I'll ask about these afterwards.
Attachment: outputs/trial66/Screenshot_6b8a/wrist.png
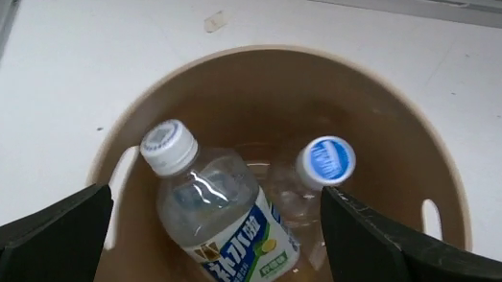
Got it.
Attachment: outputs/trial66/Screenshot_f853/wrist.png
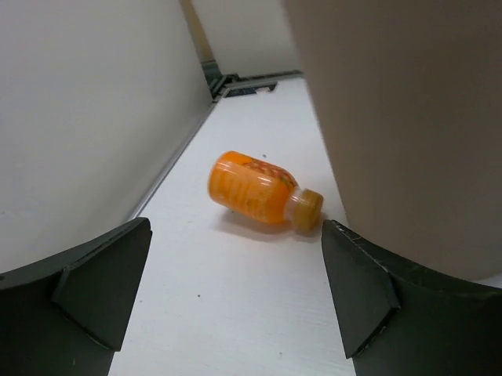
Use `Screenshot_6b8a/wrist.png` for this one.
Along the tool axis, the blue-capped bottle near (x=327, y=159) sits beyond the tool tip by 5 centimeters.
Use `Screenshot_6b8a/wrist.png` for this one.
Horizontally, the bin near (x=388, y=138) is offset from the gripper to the right.
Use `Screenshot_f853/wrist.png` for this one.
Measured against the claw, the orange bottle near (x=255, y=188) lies right.
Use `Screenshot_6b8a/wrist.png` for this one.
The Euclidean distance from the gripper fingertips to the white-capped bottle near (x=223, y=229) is 8 centimeters.
